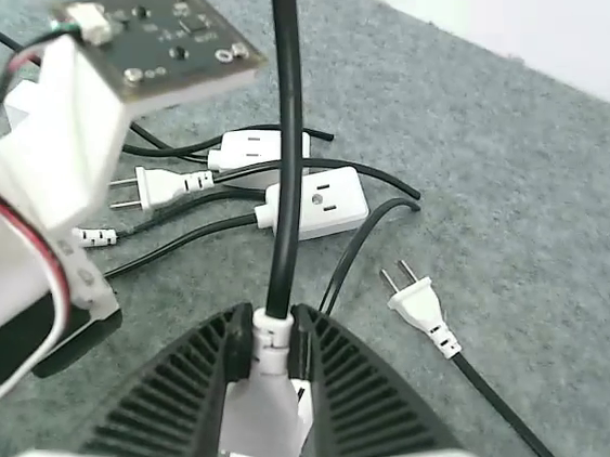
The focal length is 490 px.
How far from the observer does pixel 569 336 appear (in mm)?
258

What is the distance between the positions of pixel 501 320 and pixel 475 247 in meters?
0.04

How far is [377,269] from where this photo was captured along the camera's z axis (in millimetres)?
259

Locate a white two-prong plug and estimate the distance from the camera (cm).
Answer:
(263, 399), 12.6 cm

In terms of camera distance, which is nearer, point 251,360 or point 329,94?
point 251,360

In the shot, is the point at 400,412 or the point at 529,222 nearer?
the point at 400,412

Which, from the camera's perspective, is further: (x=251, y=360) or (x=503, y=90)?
(x=503, y=90)

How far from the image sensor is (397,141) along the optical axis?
0.31 meters

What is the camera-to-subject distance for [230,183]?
27.1 centimetres

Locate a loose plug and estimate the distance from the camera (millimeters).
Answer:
(419, 305), 244 millimeters

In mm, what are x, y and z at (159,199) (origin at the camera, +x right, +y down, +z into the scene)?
(-75, -15, 252)

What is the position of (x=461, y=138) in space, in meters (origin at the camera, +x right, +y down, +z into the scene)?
(0.102, -0.059, 0.325)

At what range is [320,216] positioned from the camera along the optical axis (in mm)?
250

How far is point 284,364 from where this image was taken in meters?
0.12

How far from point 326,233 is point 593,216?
0.565ft

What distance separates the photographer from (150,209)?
253 millimetres

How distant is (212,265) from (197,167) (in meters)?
0.07

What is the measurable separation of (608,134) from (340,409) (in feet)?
1.15

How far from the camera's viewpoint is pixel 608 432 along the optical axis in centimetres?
23.3
